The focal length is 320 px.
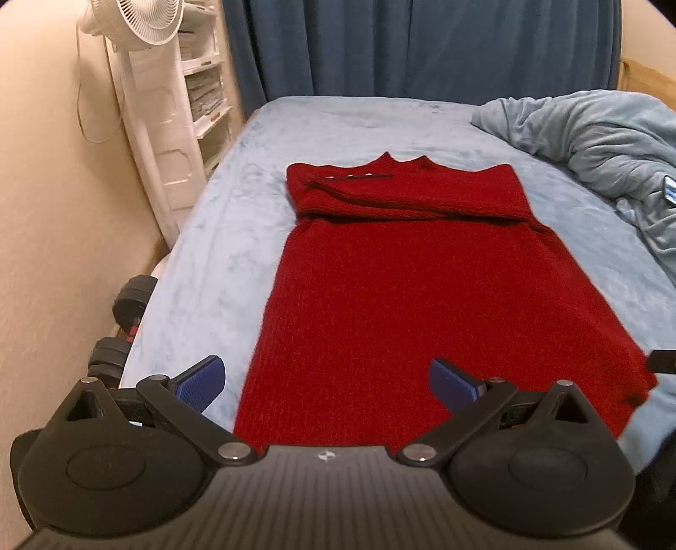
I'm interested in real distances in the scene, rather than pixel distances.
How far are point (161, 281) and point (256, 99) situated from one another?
115.8 cm

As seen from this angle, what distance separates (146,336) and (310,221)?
11.39 inches

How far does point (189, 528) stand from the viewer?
3.6cm

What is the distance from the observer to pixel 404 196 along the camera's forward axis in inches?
19.23

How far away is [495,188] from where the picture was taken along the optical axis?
0.526 metres

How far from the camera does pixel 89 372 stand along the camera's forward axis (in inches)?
23.77

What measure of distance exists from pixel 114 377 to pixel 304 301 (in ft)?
1.877

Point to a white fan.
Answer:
(148, 21)

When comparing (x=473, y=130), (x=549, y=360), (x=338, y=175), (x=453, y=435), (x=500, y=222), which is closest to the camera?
(x=453, y=435)

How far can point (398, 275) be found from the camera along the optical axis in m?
0.389

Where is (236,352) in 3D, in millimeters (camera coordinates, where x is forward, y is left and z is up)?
(321, 98, -71)

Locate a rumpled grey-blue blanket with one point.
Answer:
(599, 140)

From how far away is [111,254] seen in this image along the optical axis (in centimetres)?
82.4

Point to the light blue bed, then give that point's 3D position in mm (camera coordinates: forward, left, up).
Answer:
(220, 253), at (450, 162, 46)

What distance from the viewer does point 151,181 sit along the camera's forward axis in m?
0.805

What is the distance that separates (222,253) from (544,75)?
1694 mm

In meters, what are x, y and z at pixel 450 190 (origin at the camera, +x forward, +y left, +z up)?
(0.516, -0.215, 0.167)

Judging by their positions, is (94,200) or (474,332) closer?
(474,332)

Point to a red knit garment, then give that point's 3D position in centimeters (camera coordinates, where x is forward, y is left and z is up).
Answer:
(414, 288), at (37.3, -10.3, -0.4)

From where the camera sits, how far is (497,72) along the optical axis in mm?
1073

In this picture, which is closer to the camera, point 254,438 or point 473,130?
point 254,438
